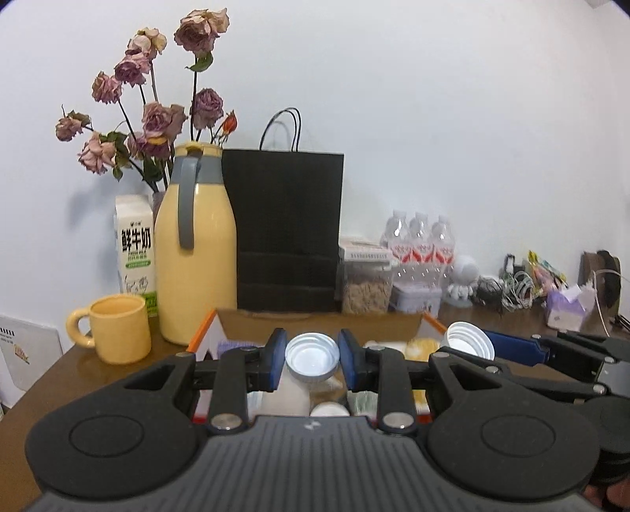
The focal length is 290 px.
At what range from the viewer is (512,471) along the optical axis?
0.035m

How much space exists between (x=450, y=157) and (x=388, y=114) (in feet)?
0.650

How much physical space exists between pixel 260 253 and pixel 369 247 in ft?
0.691

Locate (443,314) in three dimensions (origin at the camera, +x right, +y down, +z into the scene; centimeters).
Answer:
(30.4, 12.0, 62.8)

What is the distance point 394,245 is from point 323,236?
194 mm

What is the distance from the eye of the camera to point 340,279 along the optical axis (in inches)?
23.40

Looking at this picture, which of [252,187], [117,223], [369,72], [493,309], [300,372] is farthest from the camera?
[493,309]

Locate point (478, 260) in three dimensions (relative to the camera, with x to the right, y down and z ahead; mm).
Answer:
(472, -6, 743)

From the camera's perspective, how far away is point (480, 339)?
16.7 cm

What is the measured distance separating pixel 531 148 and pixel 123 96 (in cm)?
117.5

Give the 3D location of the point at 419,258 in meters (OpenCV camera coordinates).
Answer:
(0.249, -0.012, 0.658)

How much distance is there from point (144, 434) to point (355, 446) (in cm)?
4.5

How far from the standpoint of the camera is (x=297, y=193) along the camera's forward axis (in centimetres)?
54.0

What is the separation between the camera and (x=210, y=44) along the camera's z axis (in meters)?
0.319

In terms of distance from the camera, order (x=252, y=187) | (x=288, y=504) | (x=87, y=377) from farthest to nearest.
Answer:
(x=252, y=187) → (x=87, y=377) → (x=288, y=504)

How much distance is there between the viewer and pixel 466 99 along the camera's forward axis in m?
0.637

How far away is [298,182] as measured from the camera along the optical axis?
21.08 inches

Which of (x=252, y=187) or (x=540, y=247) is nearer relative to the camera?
(x=252, y=187)

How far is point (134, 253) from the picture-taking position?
0.462 metres

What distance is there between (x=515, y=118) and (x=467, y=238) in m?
0.429

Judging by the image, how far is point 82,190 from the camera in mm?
568

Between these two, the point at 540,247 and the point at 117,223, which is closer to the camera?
the point at 117,223

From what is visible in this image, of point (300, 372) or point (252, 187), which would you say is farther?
point (252, 187)
